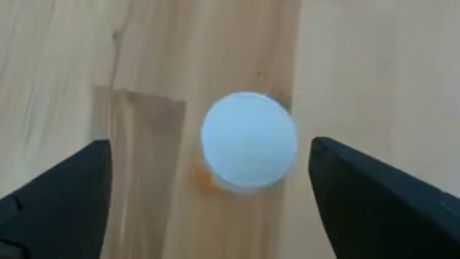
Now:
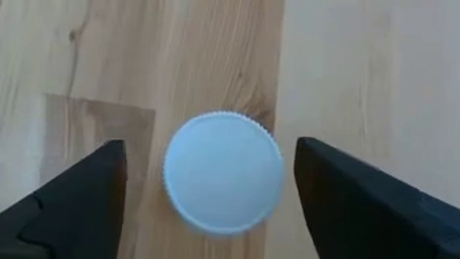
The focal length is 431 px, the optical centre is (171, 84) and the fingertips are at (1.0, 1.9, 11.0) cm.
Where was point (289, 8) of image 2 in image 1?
[304, 14]
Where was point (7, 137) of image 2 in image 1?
[58, 122]
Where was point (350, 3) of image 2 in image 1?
[358, 11]
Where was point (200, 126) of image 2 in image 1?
[231, 103]
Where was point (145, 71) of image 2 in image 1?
[177, 66]
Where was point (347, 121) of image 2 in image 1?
[357, 119]
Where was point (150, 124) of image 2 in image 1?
[180, 111]
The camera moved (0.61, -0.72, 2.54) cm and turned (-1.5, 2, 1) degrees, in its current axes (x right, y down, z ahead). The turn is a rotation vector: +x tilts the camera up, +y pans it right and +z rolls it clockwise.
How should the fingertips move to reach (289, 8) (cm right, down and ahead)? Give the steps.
Match in image 1: (304, 14)
Lens distortion: small
Without the rotation = (304, 14) rotated by (1.5, -2, -1) degrees = (287, 1)
Parallax in y = 1 − 8 = -7 px, too small to triangulate
Depth ≈ 18.2 cm
Right of the camera = (x − centre x) × depth / focal length = (289 − 171) × 18.2 / 431 = 5.0 cm
Down from the camera = (y − centre y) × depth / focal length = (8 − 84) × 18.2 / 431 = -3.2 cm
Offset = (right, down, depth) − fingertips = (5.0, -3.2, 18.2) − (1.0, 1.9, 11.0) = (4.0, -5.1, 7.2) cm
Is that point where the fingertips would close? no
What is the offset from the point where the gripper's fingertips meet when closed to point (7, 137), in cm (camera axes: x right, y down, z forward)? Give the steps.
Match in image 1: (58, 122)
Lens distortion: small
Without the rotation = (58, 122) rotated by (1.5, -2, -1) degrees = (43, 113)
Parallax in x = 43 − 7 = 36 px
Pixels from centre = 43 − 171 = -128 px
Depth = (focal length × move right − pixels from centre × move ahead) / parallax = (431 × 0.61 − (-128) × 2.54) / 36 = (262.91 − (-325.12)) / 36 = 588.03 / 36 = 16.3 cm
Right of the camera = (x − centre x) × depth / focal length = (7 − 171) × 16.3 / 431 = -6.2 cm
Down from the camera = (y − centre y) × depth / focal length = (137 − 84) × 16.3 / 431 = 2.0 cm
Offset = (right, down, depth) − fingertips = (-6.2, 2.0, 16.3) − (1.0, 1.9, 11.0) = (-7.2, 0.1, 5.3) cm
Is that point where the fingertips would close? no
